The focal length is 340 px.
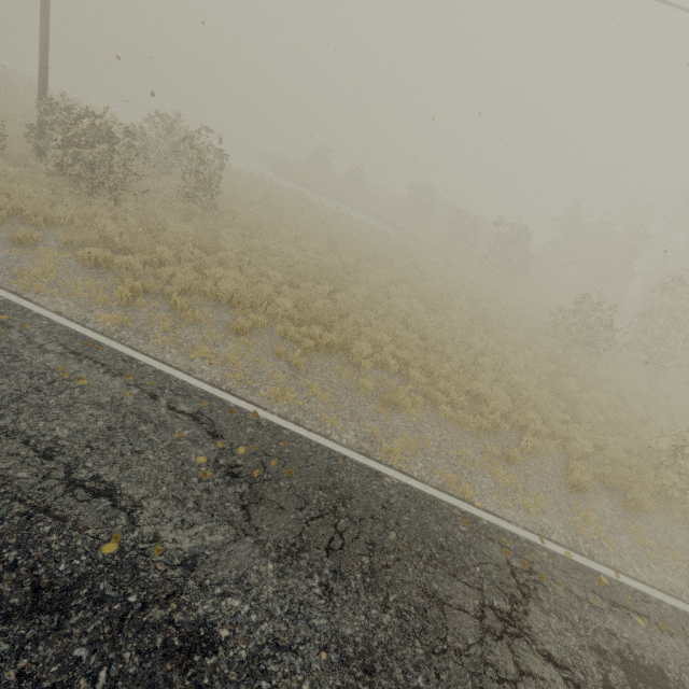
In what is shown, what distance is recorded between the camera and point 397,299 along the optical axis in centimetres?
1292

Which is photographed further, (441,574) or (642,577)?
(642,577)

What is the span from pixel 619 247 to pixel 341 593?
29.3 m

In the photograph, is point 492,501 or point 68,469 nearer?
point 68,469

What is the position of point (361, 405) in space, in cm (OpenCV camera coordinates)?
(38, 138, 780)

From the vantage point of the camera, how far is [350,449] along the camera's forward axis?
21.2ft

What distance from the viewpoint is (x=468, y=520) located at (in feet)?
19.5

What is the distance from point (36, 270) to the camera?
25.4 feet

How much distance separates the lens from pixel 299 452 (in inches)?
234

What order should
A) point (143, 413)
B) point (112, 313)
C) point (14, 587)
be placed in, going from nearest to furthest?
1. point (14, 587)
2. point (143, 413)
3. point (112, 313)

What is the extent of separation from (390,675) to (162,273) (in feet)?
30.1

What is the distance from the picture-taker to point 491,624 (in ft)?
15.1

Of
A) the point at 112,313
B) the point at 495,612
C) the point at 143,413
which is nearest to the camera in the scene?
the point at 495,612

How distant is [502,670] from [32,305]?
9.71 m

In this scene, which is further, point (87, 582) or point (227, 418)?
point (227, 418)

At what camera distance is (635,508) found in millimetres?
7637

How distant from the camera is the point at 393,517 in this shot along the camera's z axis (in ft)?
18.0

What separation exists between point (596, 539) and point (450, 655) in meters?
4.55

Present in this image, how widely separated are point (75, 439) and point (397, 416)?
587cm

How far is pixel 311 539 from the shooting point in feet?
15.5

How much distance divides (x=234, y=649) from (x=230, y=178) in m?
22.2

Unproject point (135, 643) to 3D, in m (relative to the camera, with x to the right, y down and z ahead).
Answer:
(-2.03, 2.90, 3.34)
